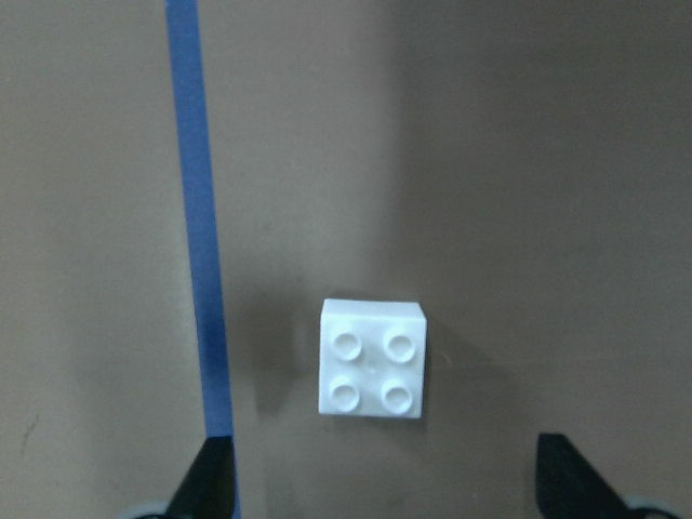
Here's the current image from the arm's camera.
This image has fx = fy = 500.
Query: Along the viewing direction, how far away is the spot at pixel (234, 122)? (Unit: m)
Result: 0.163 m or so.
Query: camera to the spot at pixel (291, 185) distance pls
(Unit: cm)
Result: Looks like 16.6 cm.
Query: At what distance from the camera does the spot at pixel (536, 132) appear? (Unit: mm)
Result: The spot at pixel (536, 132) sits about 161 mm away.
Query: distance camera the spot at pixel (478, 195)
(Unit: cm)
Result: The camera is 16.5 cm from the spot at pixel (478, 195).
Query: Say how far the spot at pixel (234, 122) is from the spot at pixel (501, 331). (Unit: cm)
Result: 11.3 cm
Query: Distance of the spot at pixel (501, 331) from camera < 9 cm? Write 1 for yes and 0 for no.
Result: 0
